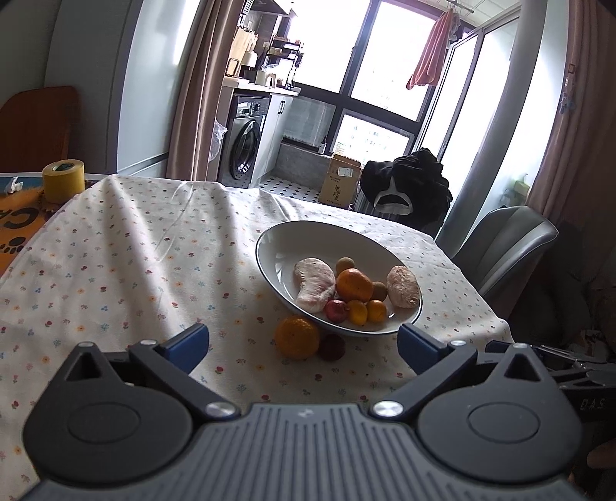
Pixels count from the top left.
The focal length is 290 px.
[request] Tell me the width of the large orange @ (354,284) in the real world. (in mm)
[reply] About 42 millimetres.
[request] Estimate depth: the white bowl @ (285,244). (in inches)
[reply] Maybe 14.4 inches.
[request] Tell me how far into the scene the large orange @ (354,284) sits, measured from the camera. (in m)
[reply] Depth: 0.313 metres.
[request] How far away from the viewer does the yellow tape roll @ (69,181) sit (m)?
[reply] The yellow tape roll @ (69,181) sits about 0.327 metres away.
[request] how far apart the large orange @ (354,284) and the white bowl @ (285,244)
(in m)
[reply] My estimate is 0.106 metres.
